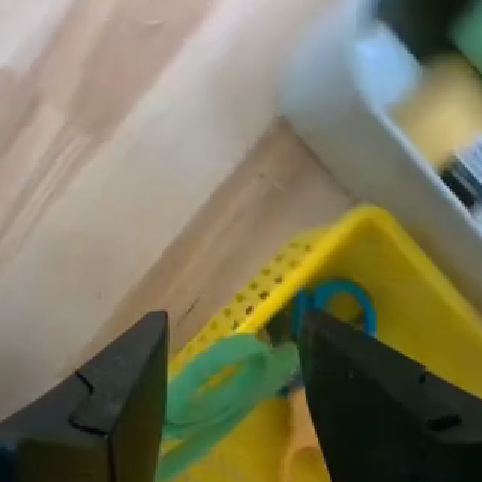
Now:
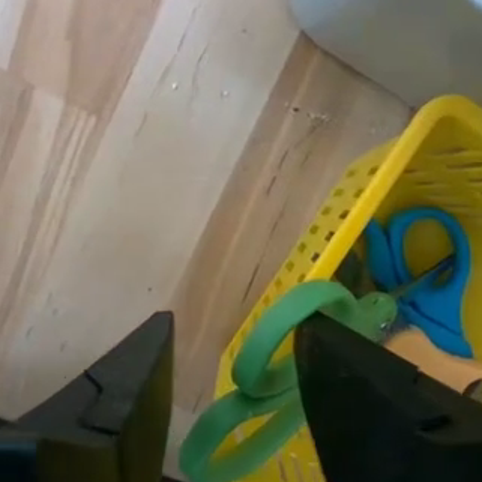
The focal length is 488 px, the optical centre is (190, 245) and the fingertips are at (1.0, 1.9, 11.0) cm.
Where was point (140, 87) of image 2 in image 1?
[136, 123]
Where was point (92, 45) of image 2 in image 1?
[105, 75]
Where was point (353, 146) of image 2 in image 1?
[299, 217]
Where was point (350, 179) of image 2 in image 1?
[290, 249]
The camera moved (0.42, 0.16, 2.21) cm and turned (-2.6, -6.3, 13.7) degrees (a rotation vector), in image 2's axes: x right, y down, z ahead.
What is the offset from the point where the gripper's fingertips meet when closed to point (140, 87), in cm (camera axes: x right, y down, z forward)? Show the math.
Same point in image 1: (136, 123)
Lens distortion: small
Corrected for the turn = (136, 123) rotated by (2.6, 6.3, -13.7) degrees = (159, 111)
Shift in y = 111 − 87 = 24 px
Pixels from centre = 111 − 245 = -134 px
Depth = (focal length × move down − pixels from centre × move ahead) / shift = (488 × 0.16 − (-134) × 2.21) / 24 = (78.08 − (-296.14)) / 24 = 374.22 / 24 = 15.6 cm
Right of the camera = (x − centre x) × depth / focal length = (140 − 190) × 15.6 / 488 = -1.6 cm
Down from the camera = (y − centre y) × depth / focal length = (87 − 245) × 15.6 / 488 = -5.1 cm
Offset = (right, down, depth) − fingertips = (-1.6, -5.1, 15.6) − (1.0, 1.9, 11.0) = (-2.6, -7.0, 4.6) cm
Would closing now pinch that exact spot? no
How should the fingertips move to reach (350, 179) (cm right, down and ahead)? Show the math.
Same point in image 1: (290, 249)
Lens distortion: small, but the point shifts too little to triangulate reliably
Depth by eye ≈ 15.0 cm
Right of the camera = (x − centre x) × depth / focal length = (350 − 190) × 15.0 / 488 = 4.9 cm
Down from the camera = (y − centre y) × depth / focal length = (179 − 245) × 15.0 / 488 = -2.0 cm
Offset = (right, down, depth) − fingertips = (4.9, -2.0, 15.0) − (1.0, 1.9, 11.0) = (3.9, -3.9, 4.0) cm
Would closing now pinch that exact spot? no
